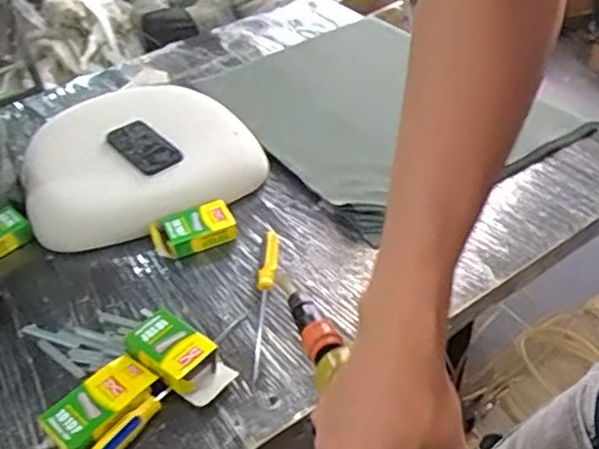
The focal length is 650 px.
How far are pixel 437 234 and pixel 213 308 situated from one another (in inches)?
27.09

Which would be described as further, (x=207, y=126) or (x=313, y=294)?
(x=207, y=126)

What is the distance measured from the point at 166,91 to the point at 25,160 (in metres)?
0.32

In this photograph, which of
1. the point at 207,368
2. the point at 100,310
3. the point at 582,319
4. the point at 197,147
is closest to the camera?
the point at 207,368

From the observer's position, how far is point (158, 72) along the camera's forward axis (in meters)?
1.54

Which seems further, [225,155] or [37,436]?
[225,155]

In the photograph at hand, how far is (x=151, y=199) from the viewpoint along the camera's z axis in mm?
1149

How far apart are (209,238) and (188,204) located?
129 millimetres

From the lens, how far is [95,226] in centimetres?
110.9

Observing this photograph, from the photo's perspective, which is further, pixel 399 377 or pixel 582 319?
pixel 582 319

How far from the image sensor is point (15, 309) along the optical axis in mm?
1011

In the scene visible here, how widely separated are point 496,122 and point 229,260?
76.2 centimetres

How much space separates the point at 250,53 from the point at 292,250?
2.298 ft

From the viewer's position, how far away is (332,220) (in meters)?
1.14

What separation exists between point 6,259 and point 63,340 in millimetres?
251

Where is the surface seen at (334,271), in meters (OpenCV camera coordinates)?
(0.055, 0.076, 1.038)

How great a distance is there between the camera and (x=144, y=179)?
114.5 cm

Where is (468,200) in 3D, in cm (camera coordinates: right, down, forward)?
(9.0, -1.2, 34.7)

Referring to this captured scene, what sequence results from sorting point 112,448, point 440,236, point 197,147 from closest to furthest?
point 440,236, point 112,448, point 197,147

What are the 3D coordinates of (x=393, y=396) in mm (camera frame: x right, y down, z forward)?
(51, 92, 346)

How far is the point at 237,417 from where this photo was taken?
2.767 feet

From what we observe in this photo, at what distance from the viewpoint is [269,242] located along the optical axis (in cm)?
106.8

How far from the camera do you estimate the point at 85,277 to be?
1.07 meters
